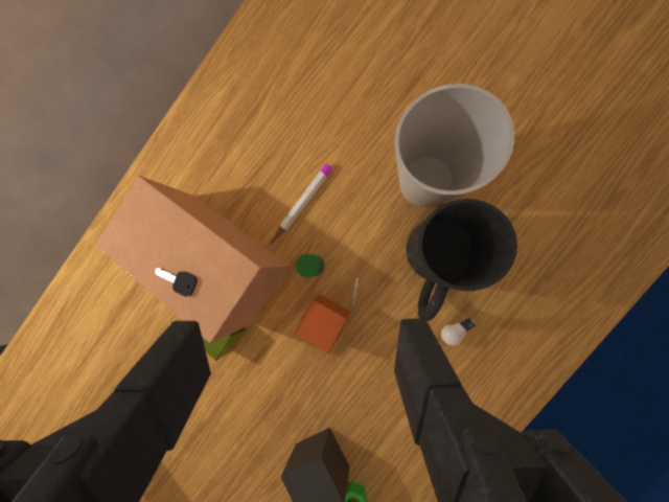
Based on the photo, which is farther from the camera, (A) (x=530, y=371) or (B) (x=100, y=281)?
(B) (x=100, y=281)

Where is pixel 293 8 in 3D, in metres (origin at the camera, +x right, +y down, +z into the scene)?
(-0.053, -0.310, 0.328)

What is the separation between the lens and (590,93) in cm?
26.8

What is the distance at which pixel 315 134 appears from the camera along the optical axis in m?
0.315

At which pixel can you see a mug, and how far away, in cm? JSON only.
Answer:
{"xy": [460, 250], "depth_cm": 27.8}

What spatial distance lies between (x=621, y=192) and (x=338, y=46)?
0.350 m

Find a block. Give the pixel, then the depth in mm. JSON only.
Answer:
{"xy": [322, 323], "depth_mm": 262}

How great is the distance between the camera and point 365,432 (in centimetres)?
29.0

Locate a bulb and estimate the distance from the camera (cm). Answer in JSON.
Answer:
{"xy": [457, 332], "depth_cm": 26.1}

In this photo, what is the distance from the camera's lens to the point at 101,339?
0.353 metres

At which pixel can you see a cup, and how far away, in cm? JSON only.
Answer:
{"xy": [452, 143], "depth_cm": 25.2}

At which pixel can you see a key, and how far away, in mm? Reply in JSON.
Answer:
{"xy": [180, 281], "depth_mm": 241}

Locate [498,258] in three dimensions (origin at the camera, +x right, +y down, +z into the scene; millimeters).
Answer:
(136, 7, 213)

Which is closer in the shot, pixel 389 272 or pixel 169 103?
pixel 389 272

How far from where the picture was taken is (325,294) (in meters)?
0.304

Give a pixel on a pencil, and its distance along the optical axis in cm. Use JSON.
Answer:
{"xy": [303, 201], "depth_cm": 30.3}

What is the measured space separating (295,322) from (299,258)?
0.084 m

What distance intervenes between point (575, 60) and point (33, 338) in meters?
0.774

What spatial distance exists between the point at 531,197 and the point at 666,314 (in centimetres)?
54.3

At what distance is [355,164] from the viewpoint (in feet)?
1.002

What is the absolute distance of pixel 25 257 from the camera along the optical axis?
1.547 feet

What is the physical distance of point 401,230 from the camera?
0.293 m

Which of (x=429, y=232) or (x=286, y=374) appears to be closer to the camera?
(x=429, y=232)
